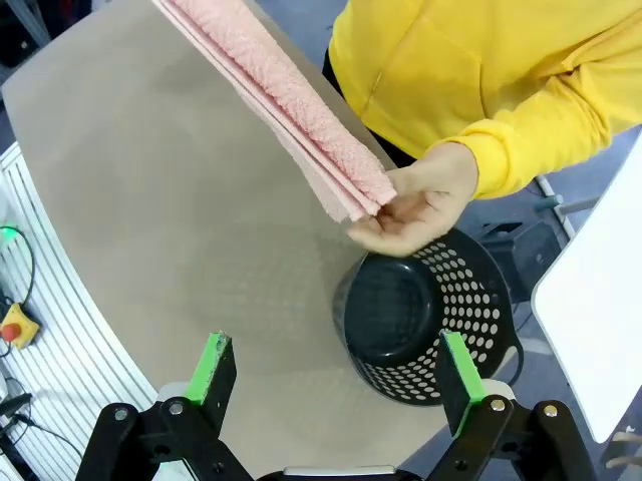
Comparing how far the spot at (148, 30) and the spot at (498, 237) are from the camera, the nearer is the spot at (148, 30).
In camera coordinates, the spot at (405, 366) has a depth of 58.7 cm.
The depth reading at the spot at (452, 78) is 47.5 cm.
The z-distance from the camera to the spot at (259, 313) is 60.2 cm.
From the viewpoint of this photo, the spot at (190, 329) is 58.0 cm away.
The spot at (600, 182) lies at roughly 185.2 cm from the camera.
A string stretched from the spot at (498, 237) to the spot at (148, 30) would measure 137.7 cm.
